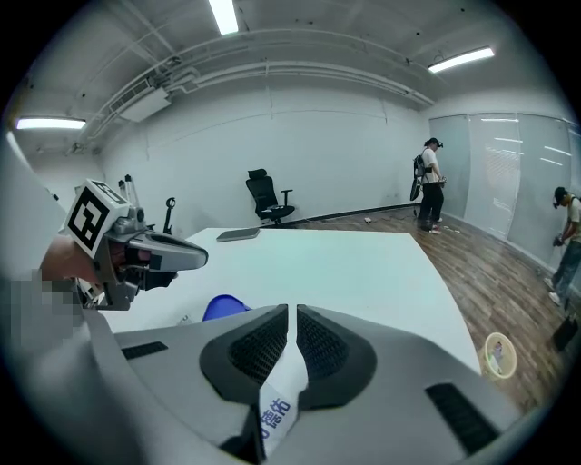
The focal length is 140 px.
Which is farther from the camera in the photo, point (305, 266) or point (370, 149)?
point (370, 149)

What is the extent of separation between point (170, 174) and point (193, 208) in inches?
33.93

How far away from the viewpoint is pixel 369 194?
110.43 inches

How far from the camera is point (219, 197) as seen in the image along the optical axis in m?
2.40

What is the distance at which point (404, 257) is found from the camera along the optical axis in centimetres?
29.0

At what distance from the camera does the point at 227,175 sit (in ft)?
7.46

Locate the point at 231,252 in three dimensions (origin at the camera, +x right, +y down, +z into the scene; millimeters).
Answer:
(-189, 53, 413)

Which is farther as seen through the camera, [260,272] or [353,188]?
[353,188]

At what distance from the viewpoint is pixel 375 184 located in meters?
2.72

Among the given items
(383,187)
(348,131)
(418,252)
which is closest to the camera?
(418,252)

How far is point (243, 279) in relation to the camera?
30.0cm

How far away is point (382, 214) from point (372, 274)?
10.497 ft

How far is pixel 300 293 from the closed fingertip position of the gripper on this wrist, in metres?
0.15

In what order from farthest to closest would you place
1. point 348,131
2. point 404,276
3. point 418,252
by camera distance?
point 348,131 > point 418,252 > point 404,276

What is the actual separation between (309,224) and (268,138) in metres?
1.81

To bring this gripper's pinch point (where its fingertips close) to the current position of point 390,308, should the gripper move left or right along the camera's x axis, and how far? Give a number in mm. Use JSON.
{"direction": "right", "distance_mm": 175}

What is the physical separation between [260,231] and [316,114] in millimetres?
2767

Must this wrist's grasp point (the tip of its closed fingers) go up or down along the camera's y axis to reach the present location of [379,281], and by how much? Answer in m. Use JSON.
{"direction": "down", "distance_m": 0.039}

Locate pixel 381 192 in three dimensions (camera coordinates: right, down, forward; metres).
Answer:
(2.142, -1.051, 2.803)

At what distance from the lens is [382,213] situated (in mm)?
2789

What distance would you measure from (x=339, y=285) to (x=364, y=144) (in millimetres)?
3228

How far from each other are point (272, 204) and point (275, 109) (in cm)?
178.3

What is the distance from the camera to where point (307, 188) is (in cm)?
258.3

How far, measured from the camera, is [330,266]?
0.31 m

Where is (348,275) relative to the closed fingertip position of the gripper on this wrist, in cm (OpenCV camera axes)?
(12.8, 3.1, 16.6)

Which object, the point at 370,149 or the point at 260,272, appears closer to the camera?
the point at 260,272

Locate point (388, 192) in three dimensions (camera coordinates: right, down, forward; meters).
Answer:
(2.357, -1.059, 2.834)
